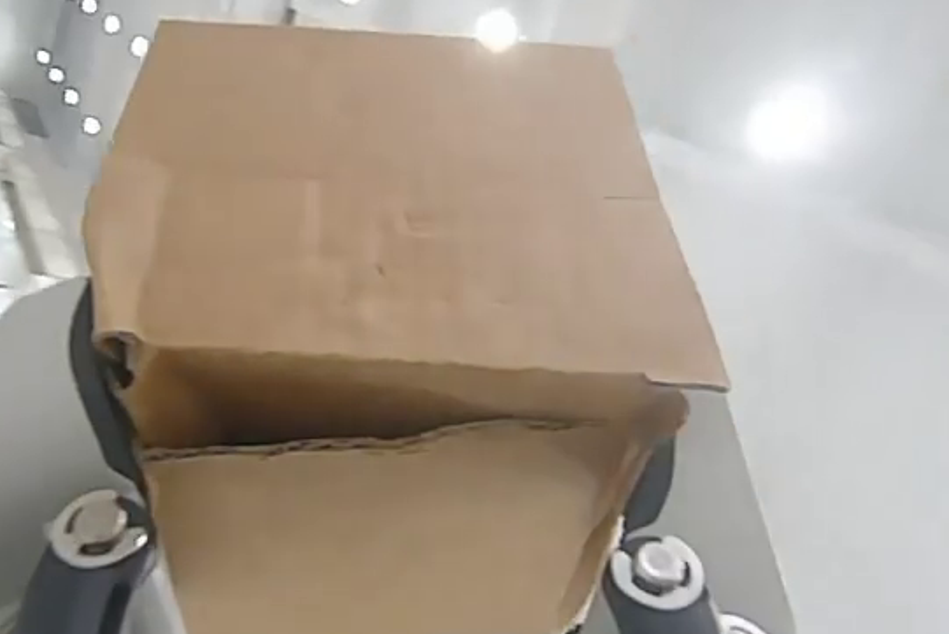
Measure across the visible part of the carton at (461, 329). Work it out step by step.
True span: about 7.4 cm
Opposite edges: (93, 335), (710, 325)
Span in pixels = sqrt((710 - 93)^2 + (335 - 325)^2) = 617 px
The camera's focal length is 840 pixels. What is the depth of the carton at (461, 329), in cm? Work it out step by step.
Depth = focal length * true span / span in pixels = 840 * 7.4 / 617 = 10.1 cm
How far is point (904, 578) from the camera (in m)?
5.275
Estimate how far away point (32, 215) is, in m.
8.295
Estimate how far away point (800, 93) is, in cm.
589.2
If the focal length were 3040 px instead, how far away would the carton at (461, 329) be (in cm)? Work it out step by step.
Depth = focal length * true span / span in pixels = 3040 * 7.4 / 617 = 36.5 cm
